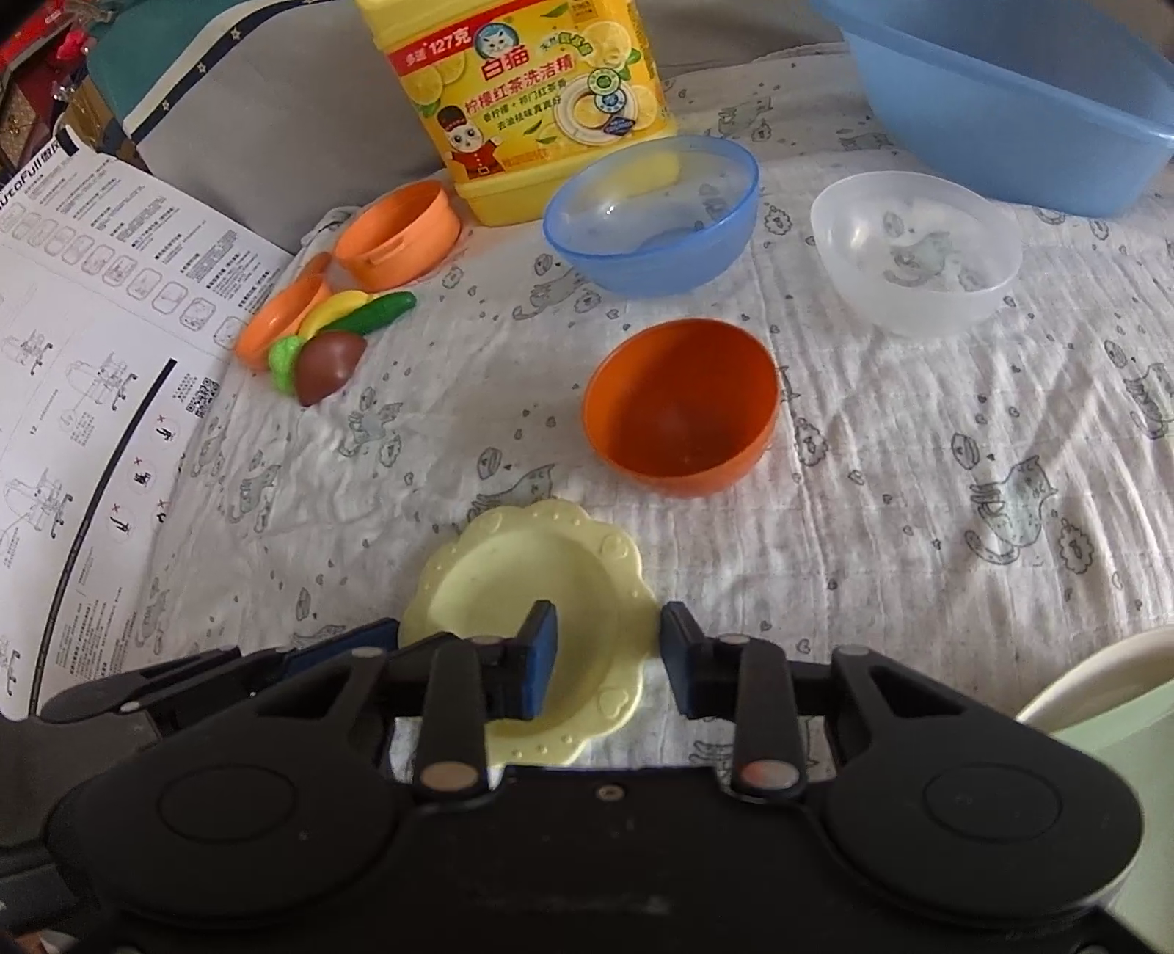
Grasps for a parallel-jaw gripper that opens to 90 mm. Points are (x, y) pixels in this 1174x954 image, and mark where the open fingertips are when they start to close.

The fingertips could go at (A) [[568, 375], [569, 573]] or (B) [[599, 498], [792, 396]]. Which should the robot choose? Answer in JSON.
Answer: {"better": "B", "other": "slips"}

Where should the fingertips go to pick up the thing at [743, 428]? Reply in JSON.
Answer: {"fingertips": [[579, 474], [805, 401]]}

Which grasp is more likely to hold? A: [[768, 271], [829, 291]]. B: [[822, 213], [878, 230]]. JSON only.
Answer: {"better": "B", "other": "finger_hits_object"}

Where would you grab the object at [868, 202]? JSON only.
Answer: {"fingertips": [[836, 341], [883, 277]]}

